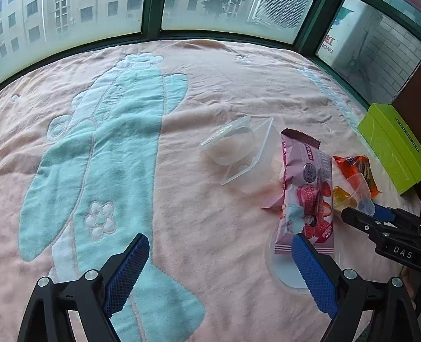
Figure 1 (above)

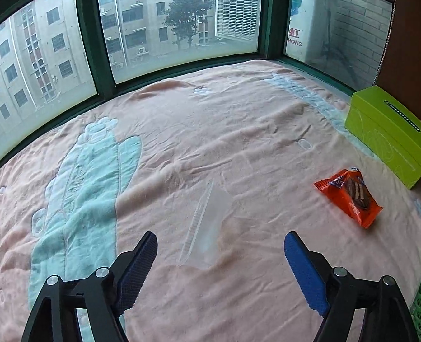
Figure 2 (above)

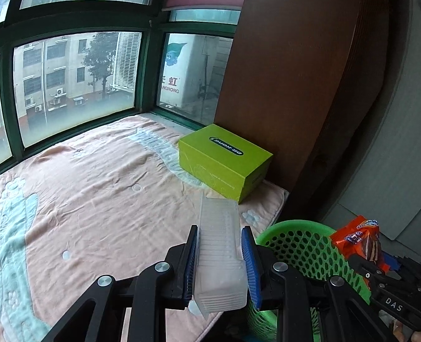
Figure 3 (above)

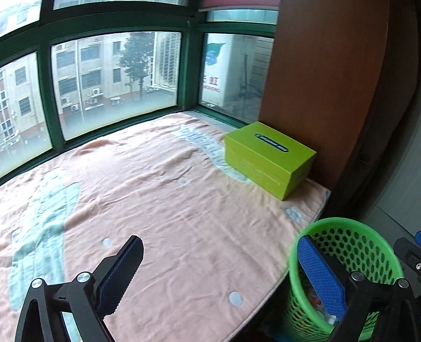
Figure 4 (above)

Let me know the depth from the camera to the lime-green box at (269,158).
41.6 centimeters
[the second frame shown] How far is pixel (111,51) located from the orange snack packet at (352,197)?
61.5 centimeters
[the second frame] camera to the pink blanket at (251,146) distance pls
29.5 centimeters
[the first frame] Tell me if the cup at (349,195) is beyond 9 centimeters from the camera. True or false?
true
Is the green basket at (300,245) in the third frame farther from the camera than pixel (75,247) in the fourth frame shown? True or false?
true
